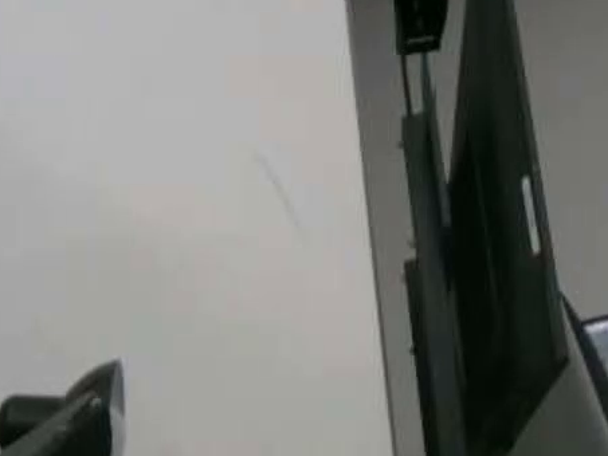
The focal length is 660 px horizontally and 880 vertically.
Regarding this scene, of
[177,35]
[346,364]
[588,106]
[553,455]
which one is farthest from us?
[588,106]

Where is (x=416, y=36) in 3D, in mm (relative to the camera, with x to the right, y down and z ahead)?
(263, -327, 1547)

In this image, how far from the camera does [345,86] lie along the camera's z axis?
1019mm

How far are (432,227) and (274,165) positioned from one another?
268 millimetres

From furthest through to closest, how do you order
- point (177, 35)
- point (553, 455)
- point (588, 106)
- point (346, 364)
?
point (588, 106) → point (553, 455) → point (177, 35) → point (346, 364)

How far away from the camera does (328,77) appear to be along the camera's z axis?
1.03 meters

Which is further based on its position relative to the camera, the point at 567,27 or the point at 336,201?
the point at 567,27

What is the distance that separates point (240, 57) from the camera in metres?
1.06

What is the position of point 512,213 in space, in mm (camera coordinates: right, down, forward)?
(289, -14, 902)

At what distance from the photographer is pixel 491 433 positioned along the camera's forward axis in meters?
1.05

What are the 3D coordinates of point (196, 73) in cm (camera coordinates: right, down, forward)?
(-16.7, -18.1, 106.6)

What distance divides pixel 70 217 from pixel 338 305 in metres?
0.43

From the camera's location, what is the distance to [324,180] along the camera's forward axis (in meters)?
0.98

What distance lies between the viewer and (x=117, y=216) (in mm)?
1017

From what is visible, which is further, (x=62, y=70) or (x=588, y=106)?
(x=588, y=106)

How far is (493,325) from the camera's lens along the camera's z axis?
97.2cm

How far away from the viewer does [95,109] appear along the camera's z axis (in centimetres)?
107.6

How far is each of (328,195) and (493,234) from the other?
249 mm

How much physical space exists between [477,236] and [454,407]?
0.21 metres

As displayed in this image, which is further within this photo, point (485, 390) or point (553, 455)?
point (553, 455)

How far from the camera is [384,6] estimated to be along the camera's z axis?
3.75 m

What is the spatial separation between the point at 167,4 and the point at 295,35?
0.22m

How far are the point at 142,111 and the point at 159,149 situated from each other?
0.193 feet
